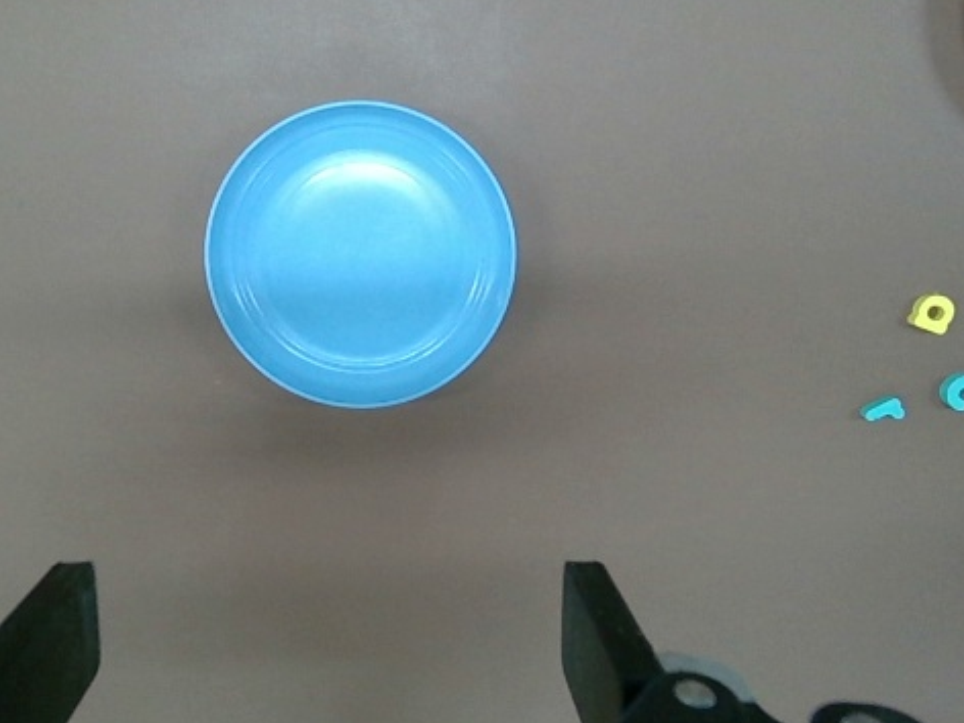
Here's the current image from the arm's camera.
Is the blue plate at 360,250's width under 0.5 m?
Yes
